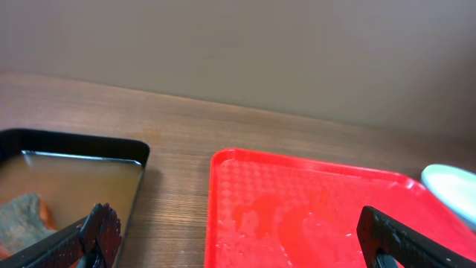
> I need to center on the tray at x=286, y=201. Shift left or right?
right
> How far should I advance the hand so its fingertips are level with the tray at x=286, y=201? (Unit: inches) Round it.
8
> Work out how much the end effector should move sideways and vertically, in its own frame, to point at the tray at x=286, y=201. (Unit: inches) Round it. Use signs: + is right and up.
3, -7
